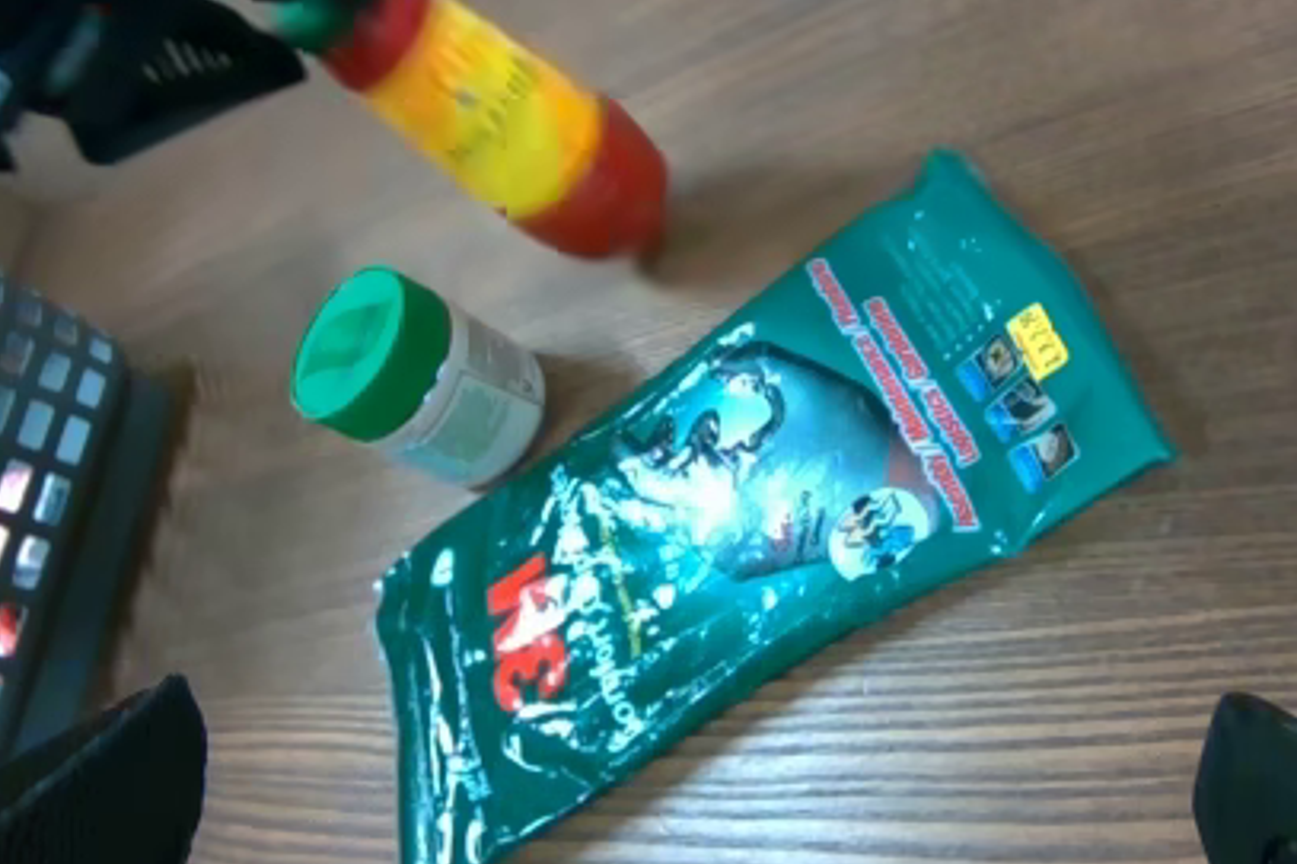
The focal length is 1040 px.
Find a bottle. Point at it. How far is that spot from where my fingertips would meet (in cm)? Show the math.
Where the fingertips would meet: pixel (697, 744), depth ≈ 9.5 cm
Bottle: pixel (543, 148), depth ≈ 36.7 cm
Forward = object depth − fingertip depth = 36.7 − 9.5 = 27.2 cm
Right of the fingertips ≈ -5.5 cm
Down from the fingertips ≈ -11.1 cm
Distance = √(forward² + right² + down²) = √(27.2² + (-5.5)² + (-11.1)²) = 29.9 cm
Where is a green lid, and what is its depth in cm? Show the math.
Pixel: (374, 345)
Edge pixels: (335, 427), (407, 282)
Size in pixels = √((407 − 335)² + (427 − 282)²) = 162 px
Actual size ≈ 6.0 cm
Distance = focal length × actual size ÷ size in pixels = 1040 × 6.0 ÷ 162 = 38.5 cm
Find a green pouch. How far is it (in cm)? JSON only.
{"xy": [897, 419], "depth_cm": 32.0}
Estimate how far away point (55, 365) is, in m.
0.587
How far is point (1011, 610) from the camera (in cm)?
29.0
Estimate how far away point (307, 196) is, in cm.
66.1
